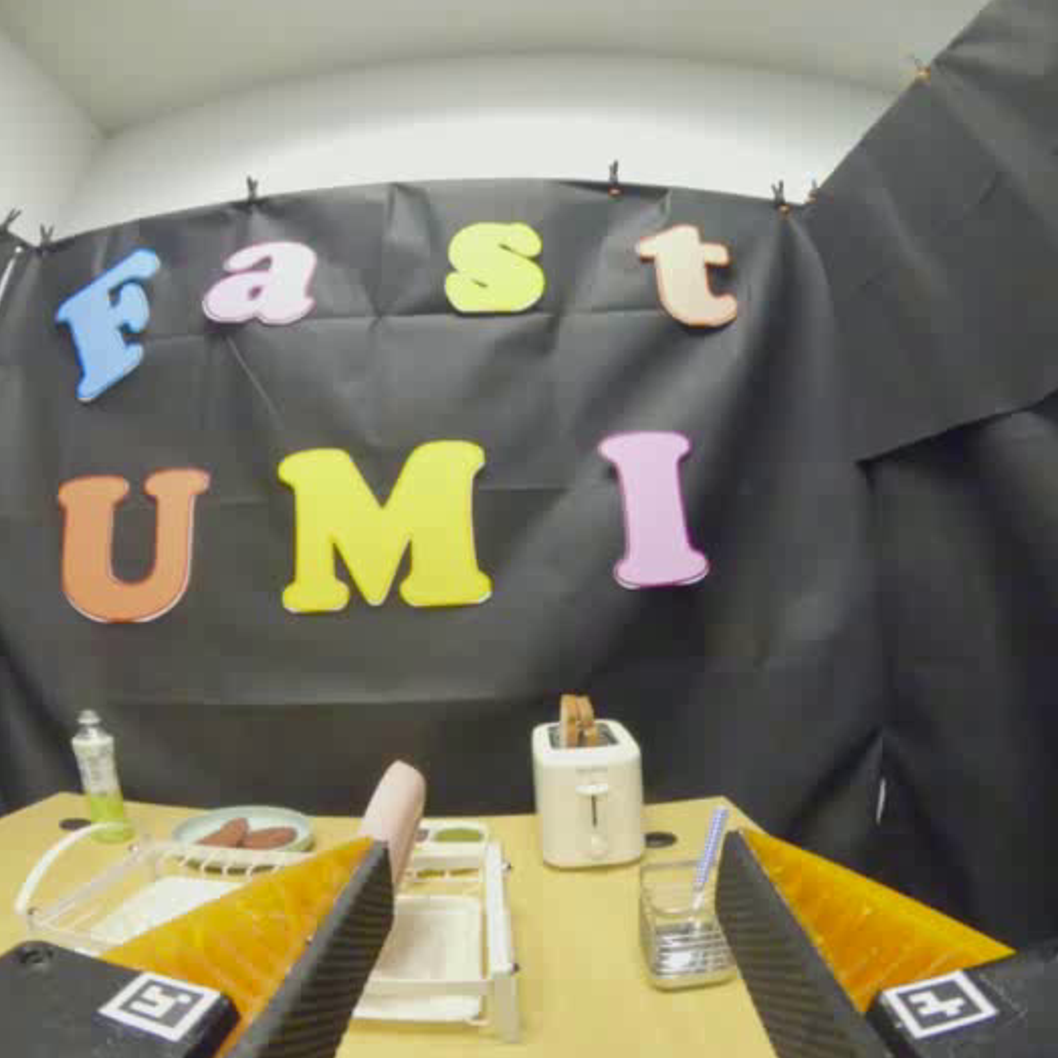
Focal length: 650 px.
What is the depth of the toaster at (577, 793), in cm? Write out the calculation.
Actual size ~ 12.0 cm
Edge pixels: (536, 796), (641, 789)
Size in the image = sqrt((641 - 536)**2 + (796 - 789)**2) = 105 px
Distance = focal length * actual size / size in the image = 650 * 12.0 / 105 = 74.3 cm
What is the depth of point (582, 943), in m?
0.515
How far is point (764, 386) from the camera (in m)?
1.120
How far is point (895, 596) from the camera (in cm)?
105.1
